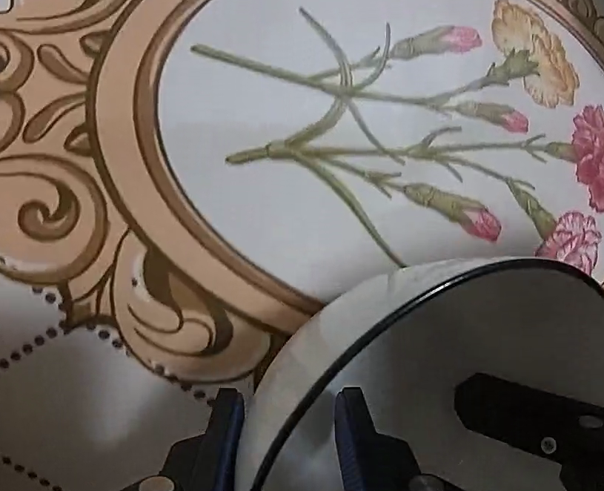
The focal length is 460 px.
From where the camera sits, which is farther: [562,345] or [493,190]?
[493,190]

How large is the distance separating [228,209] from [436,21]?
0.319 feet

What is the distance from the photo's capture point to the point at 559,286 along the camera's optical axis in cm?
10.6

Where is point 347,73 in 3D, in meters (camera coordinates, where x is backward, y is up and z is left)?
(-0.133, 0.053, -0.014)

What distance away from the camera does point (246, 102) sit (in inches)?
4.94

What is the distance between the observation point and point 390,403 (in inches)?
5.18

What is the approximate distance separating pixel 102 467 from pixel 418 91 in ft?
0.51

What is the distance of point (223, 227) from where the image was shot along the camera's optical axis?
0.13m

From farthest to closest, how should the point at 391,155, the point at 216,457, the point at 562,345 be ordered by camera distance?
the point at 391,155 → the point at 562,345 → the point at 216,457

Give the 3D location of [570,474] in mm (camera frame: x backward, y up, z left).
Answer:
(-80, -50, -62)

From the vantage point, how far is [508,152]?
0.15 meters

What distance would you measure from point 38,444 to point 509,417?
0.456ft

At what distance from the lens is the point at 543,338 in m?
0.11

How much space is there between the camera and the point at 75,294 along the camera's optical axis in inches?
4.54

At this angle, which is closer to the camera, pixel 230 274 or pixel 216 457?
pixel 216 457

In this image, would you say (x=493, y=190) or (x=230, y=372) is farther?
(x=493, y=190)

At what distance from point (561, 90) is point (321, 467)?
0.557 ft

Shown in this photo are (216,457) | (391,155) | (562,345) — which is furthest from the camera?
(391,155)

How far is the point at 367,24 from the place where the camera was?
0.13m

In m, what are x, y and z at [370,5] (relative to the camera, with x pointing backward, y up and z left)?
(-0.134, 0.079, -0.023)

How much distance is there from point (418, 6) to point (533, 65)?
53mm

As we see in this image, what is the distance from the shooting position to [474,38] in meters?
0.14

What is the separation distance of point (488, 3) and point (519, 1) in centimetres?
1.9
